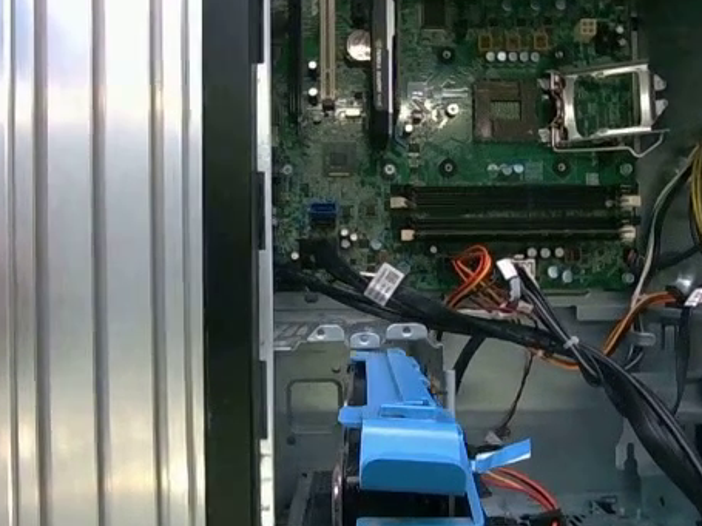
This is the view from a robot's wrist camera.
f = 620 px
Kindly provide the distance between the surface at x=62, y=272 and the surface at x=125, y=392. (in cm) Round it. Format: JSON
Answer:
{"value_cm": 9}
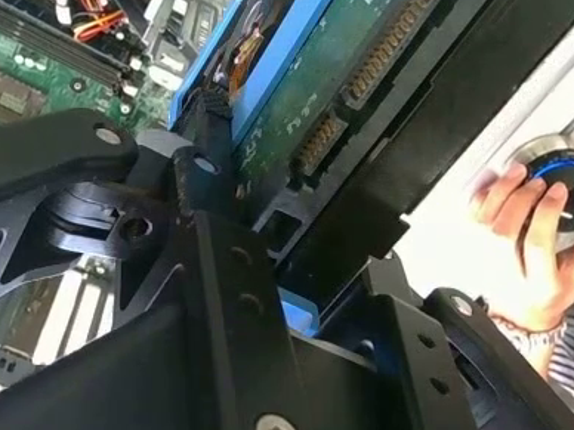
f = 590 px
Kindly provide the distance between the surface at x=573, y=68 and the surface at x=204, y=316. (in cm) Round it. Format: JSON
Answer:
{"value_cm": 46}
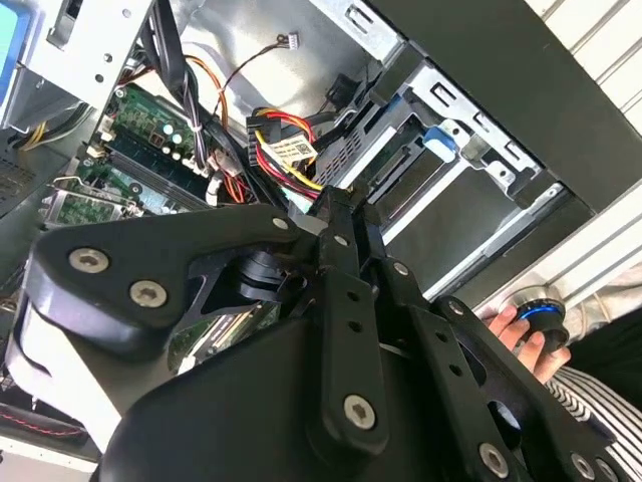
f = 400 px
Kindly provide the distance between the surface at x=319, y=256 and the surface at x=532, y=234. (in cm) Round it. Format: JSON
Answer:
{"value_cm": 14}
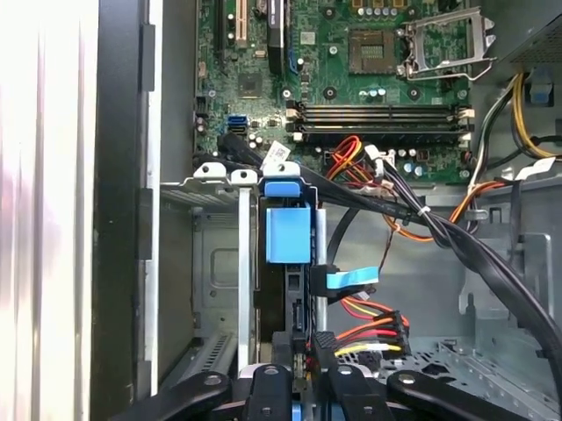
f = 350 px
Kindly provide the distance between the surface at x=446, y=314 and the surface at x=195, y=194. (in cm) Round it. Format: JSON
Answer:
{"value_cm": 25}
